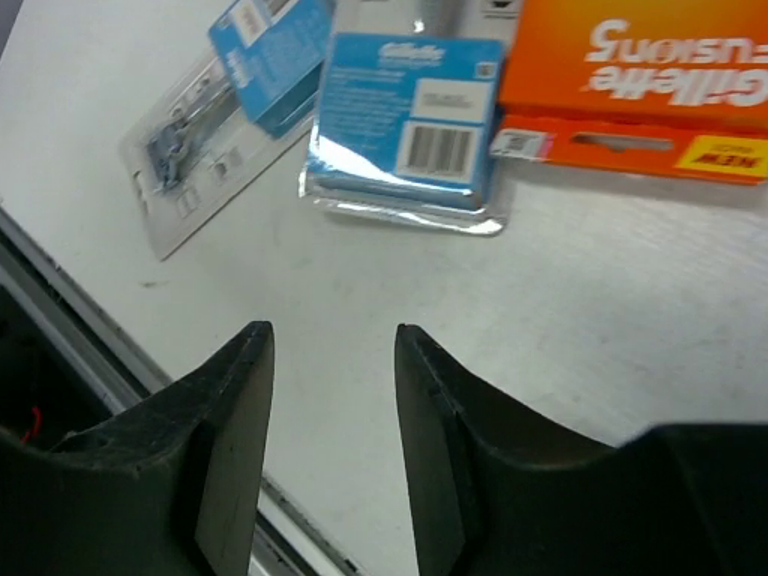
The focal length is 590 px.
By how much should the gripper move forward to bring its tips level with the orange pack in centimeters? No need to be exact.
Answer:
12 centimetres.
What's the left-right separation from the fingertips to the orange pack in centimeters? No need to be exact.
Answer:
13 centimetres right.
